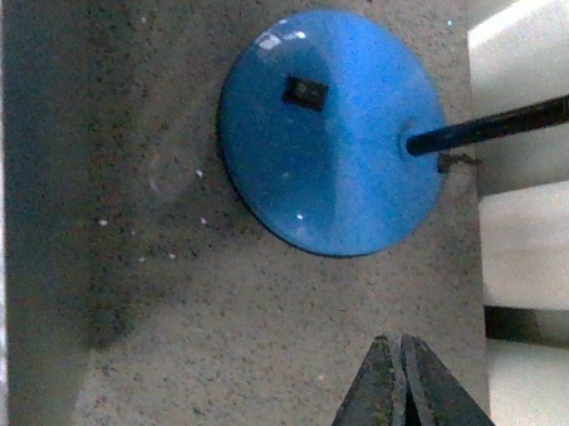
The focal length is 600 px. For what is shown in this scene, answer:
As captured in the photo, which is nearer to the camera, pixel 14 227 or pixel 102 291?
pixel 14 227

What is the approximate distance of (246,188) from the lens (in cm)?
30.8

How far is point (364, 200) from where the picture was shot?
322 millimetres

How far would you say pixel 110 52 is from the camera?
299 mm

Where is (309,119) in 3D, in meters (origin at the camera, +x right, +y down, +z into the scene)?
(0.013, -0.048, 0.310)

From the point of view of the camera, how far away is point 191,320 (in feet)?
0.984

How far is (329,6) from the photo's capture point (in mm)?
350

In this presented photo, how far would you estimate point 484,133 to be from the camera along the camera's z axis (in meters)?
0.266

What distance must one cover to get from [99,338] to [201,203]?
0.267ft

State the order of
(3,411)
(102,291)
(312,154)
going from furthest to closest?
1. (312,154)
2. (102,291)
3. (3,411)

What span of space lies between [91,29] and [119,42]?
0.014m

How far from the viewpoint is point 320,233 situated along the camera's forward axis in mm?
318

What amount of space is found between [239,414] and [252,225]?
9.8 cm

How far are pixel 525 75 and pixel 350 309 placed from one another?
0.174m

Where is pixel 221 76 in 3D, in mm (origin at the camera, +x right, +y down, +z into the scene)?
(-33, -72, 319)

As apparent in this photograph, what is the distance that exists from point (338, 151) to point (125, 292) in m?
0.129

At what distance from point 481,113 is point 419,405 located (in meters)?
0.340

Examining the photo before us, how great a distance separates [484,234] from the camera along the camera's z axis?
37.0cm

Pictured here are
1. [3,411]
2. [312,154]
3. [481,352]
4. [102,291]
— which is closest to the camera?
[3,411]

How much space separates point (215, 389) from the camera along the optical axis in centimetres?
30.1

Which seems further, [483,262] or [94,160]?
[483,262]

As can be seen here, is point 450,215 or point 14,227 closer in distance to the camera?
point 14,227

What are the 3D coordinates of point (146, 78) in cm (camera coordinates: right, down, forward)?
(-6.8, -6.8, 30.4)
